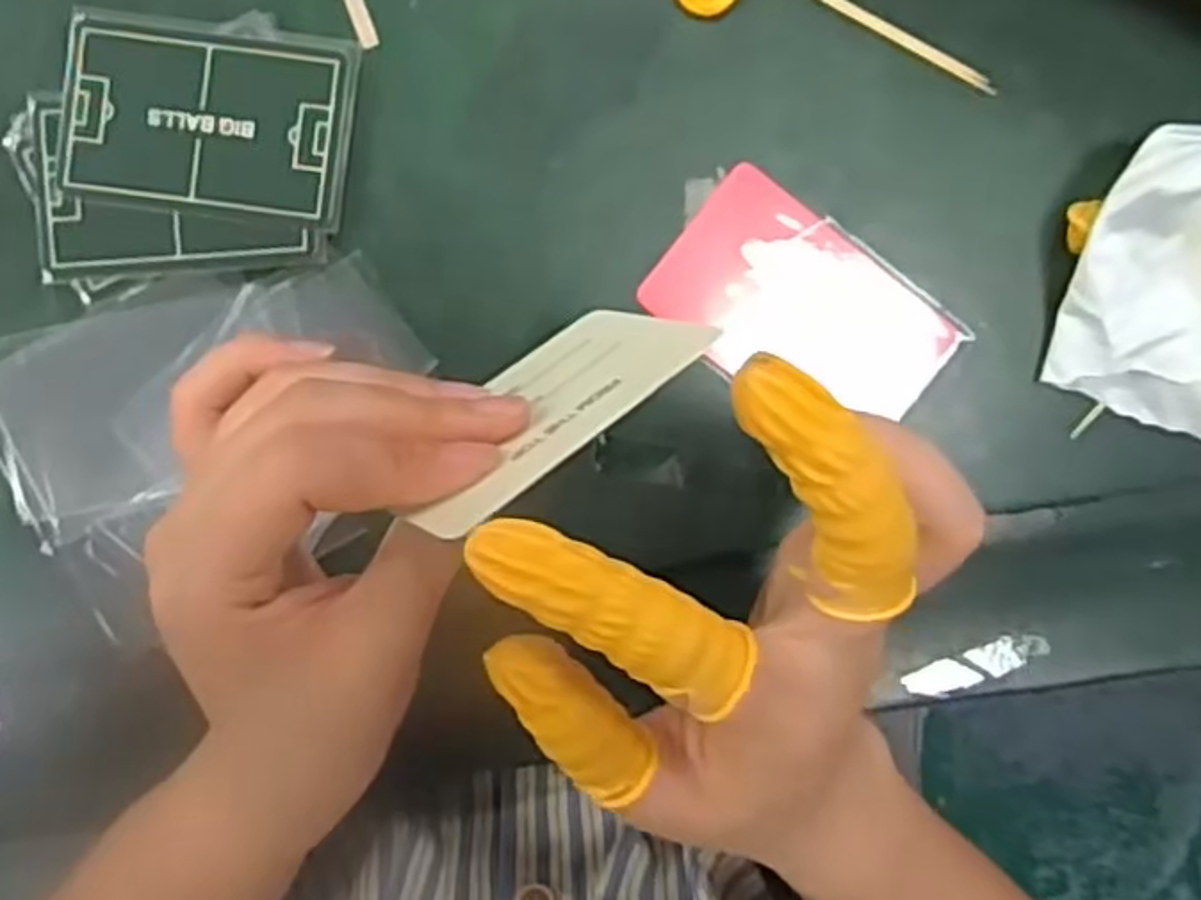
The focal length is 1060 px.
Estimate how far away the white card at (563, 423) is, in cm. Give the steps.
Edge pixels: (408, 522), (674, 322)
True size ≈ 8.0 cm
Size in pixels = √((674 − 408)² + (522 − 322)²) = 333 px
Distance from the camera = focal length × true size ÷ size in pixels = 1060 × 8.0 ÷ 333 = 25.5 cm
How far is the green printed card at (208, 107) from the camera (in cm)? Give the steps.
Edge pixels: (62, 100), (349, 139)
True size ≈ 8.9 cm
Size in pixels = √((349 − 62)² + (139 − 100)²) = 290 px
Distance from the camera = focal length × true size ÷ size in pixels = 1060 × 8.9 ÷ 290 = 32.5 cm
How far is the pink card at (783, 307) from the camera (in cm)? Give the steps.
Edge pixels: (684, 222), (916, 404)
True size ≈ 9.0 cm
Size in pixels = √((916 − 684)² + (404 − 222)²) = 295 px
Distance from the camera = focal length × true size ÷ size in pixels = 1060 × 9.0 ÷ 295 = 32.3 cm
